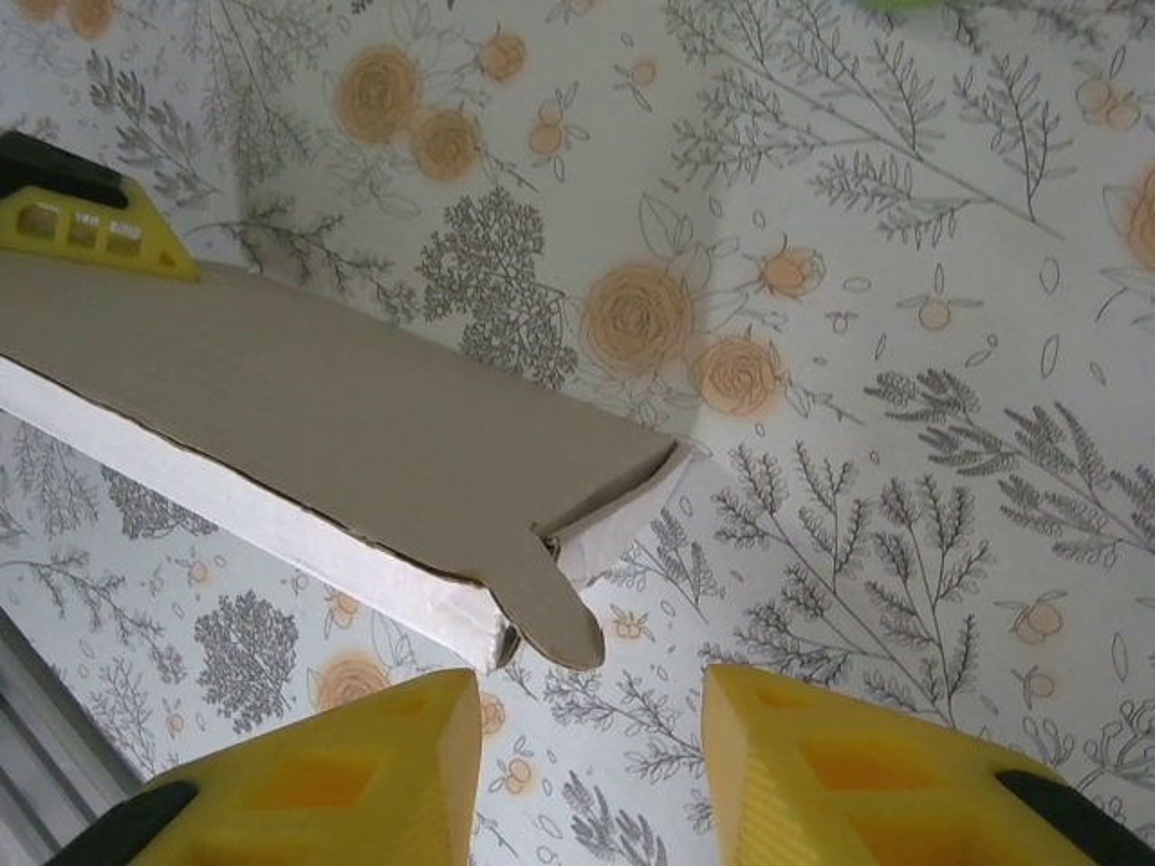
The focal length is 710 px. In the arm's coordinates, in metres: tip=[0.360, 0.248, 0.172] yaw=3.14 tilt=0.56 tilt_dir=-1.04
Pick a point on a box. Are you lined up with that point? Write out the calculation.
Box: pixel (325, 424)
Spot straight below the gripper: (726, 550)
Offset right in the image ~ -0.068 m
Offset up in the image ~ 0.041 m
Image right, in the arm's axes = (cos(yaw), sin(yaw)) = (cos(3.14), sin(3.14)) = (-1.000, 0.002)
Image up, in the arm's axes = (-sin(yaw), cos(yaw)) = (-0.002, -1.000)
Move = offset right * image right + offset up * image up = -0.068 * (-1.000, 0.002) + 0.041 * (-0.002, -1.000) = (0.068, -0.041) m
Goal = tip + move = (0.360, 0.248) + (0.068, -0.041) = (0.428, 0.207) m
Length of the move = sqrt(0.068**2 + (-0.041)**2) = 0.079 m
Lined up (within 0.02 m)? 0.079 >= 0.02, so no
